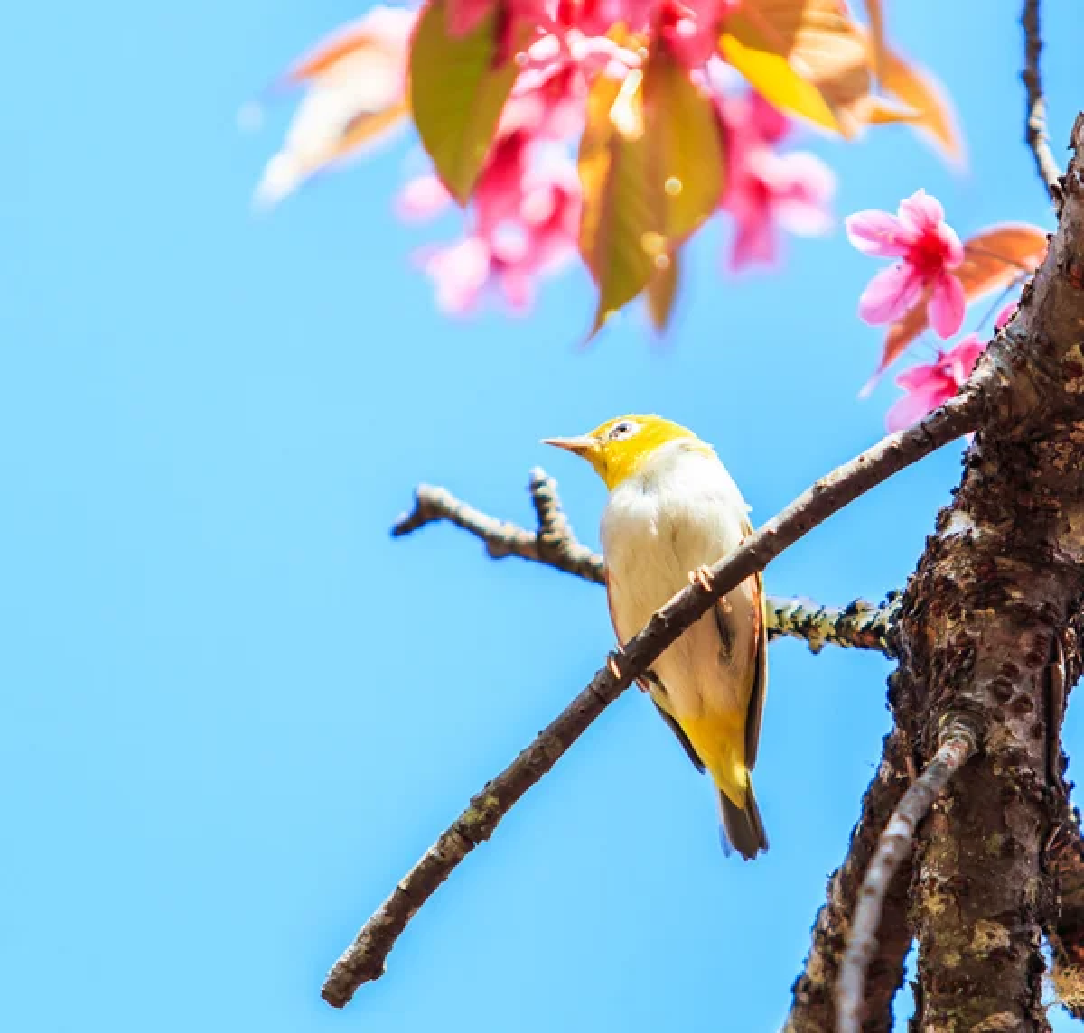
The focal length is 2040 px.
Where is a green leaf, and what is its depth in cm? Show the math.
Pixel: (645, 179)
Endpoints: (591, 335), (667, 53)
Size in the image = sqrt((667 - 591)**2 + (335 - 53)**2) = 292 px
True size ~ 6.5 cm
Depth = focal length * true size / size in the image = 2040 * 6.5 / 292 = 45.4 cm
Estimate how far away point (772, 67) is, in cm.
44.3
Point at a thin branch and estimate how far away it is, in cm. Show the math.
Pixel: (631, 670)
Endpoints: (322, 990), (978, 378)
Size in the image = sqrt((978 - 322)**2 + (990 - 378)**2) = 897 px
True size ~ 23.7 cm
Depth = focal length * true size / size in the image = 2040 * 23.7 / 897 = 53.9 cm
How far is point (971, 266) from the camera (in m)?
0.627
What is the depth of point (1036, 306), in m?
0.558
